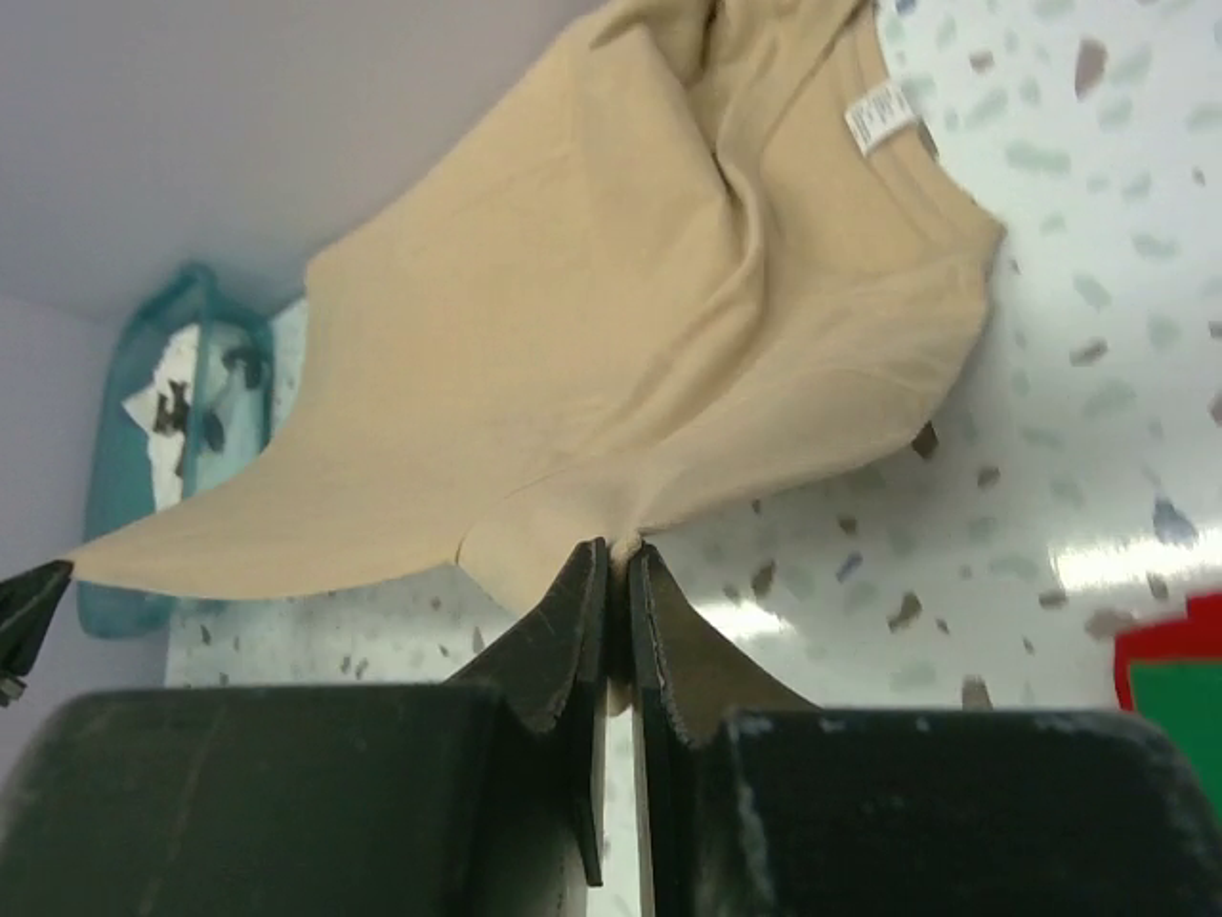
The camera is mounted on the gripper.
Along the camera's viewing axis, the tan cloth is 43.7 centimetres out.
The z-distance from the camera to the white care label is 39.2 centimetres.
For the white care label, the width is 3.1 centimetres.
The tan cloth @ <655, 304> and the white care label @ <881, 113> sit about 15.5 centimetres from each other.
